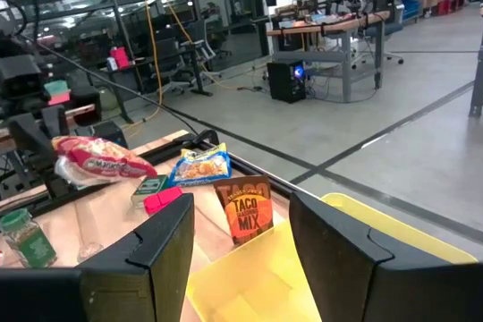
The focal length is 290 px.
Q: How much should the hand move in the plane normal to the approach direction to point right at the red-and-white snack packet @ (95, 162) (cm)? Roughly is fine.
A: Left: 16 centimeters; down: 7 centimeters.
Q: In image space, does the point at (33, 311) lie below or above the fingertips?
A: Below.
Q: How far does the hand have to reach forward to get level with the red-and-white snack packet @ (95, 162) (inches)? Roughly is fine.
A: 9 inches.
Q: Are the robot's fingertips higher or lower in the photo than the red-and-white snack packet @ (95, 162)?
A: Lower.
